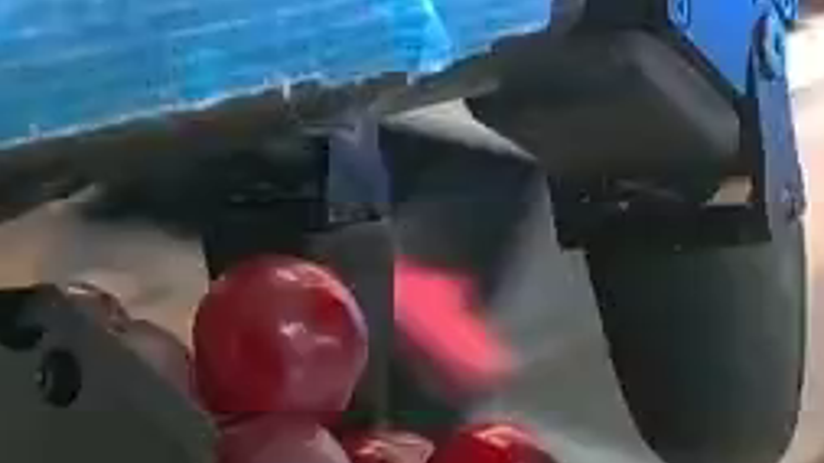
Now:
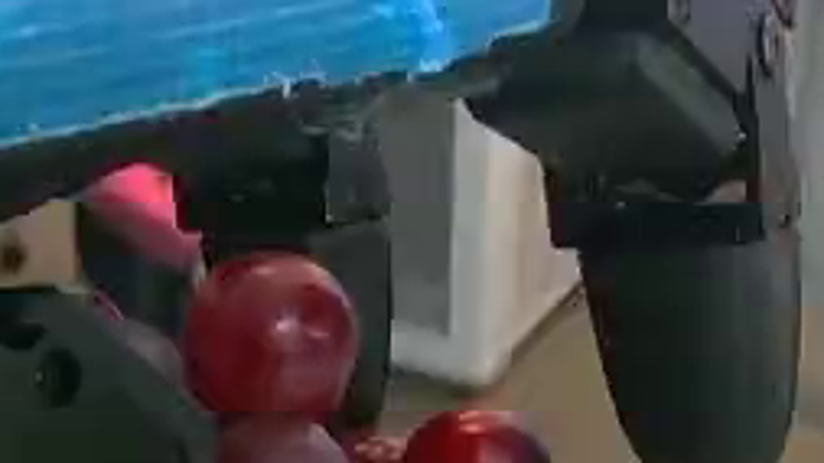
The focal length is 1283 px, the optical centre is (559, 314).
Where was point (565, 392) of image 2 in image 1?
out of view
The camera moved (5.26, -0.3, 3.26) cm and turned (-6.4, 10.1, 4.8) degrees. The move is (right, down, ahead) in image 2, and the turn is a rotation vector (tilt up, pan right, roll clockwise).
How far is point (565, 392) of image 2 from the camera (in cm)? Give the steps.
In image 1: out of view, so can't triangulate
Depth by eye ≈ 203.6 cm
